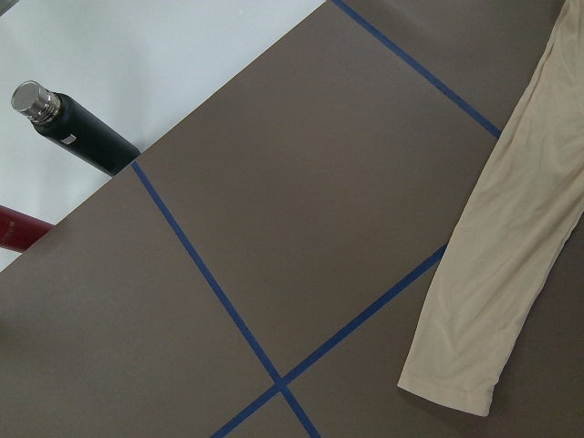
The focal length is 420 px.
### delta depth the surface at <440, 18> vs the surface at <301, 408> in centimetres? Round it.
10

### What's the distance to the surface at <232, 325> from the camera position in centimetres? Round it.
54

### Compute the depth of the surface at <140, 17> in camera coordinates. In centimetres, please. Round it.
89

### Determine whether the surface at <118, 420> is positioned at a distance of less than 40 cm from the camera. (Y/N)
N

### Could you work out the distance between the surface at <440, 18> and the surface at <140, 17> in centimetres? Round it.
62

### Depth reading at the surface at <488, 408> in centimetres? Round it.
44

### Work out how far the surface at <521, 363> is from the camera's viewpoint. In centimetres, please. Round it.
45

